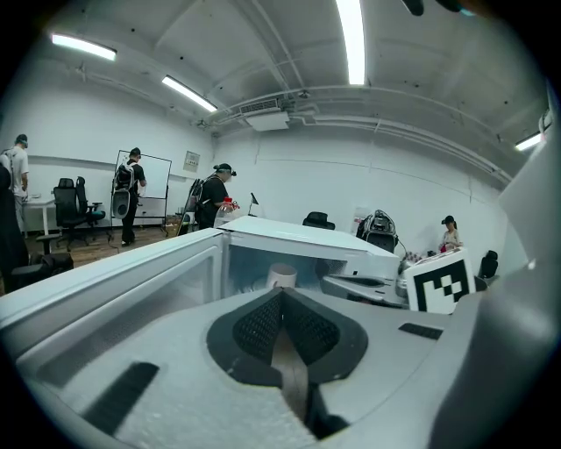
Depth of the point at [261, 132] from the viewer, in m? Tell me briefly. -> 3.10 metres or so.
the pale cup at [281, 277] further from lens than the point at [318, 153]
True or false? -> false
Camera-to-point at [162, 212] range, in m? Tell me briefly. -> Depth: 2.80 metres.
